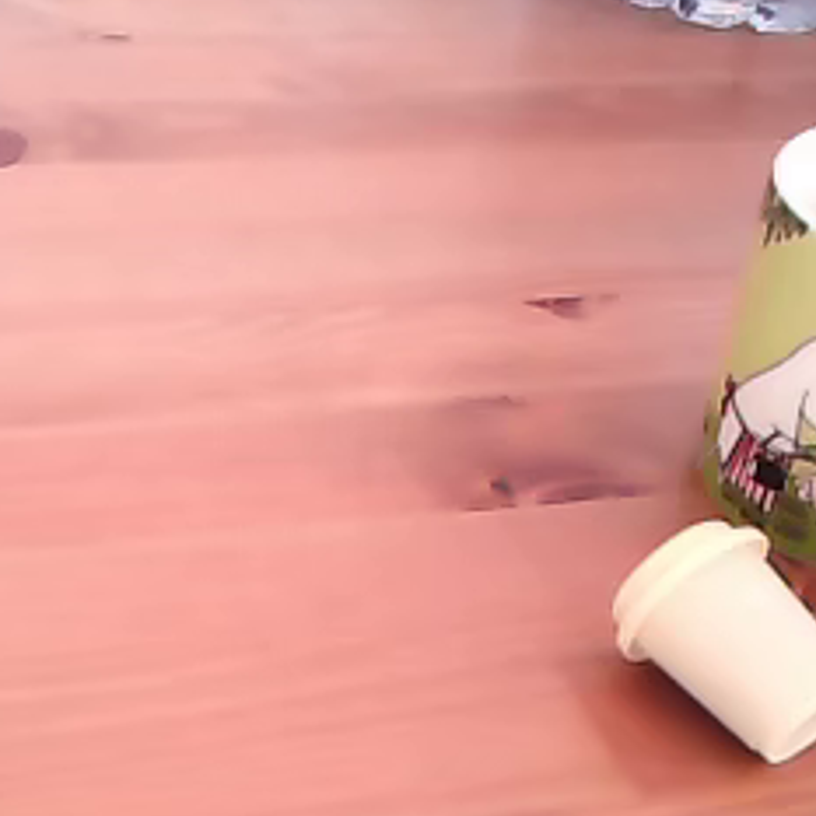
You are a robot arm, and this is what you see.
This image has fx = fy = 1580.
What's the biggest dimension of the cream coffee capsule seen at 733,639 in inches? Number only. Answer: 1.9
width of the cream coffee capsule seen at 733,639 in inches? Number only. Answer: 1.2
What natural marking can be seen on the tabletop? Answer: wood grain with dark knots
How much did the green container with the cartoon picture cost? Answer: The photo doesn't show what it cost, so I can't tell.
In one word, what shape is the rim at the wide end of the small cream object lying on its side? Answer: round
